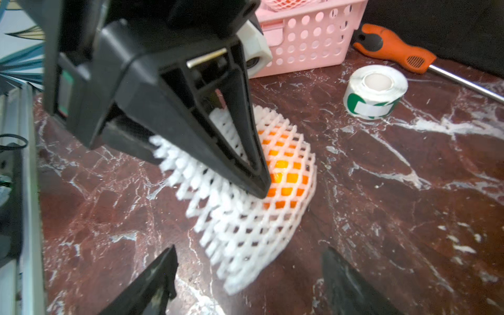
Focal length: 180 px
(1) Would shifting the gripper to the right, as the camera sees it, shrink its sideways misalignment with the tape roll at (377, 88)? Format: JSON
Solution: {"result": "yes"}
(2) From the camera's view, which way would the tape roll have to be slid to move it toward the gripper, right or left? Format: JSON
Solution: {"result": "left"}
